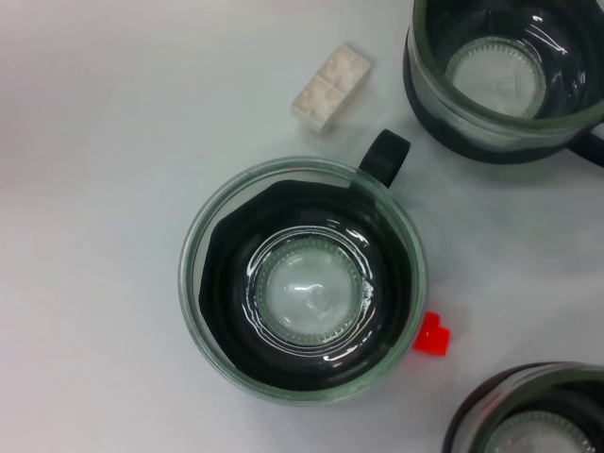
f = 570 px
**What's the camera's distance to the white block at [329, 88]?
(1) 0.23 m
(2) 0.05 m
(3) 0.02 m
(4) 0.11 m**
1

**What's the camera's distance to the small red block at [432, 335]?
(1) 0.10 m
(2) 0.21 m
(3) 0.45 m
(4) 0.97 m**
2

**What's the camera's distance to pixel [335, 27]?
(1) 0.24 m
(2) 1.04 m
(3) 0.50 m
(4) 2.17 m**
1

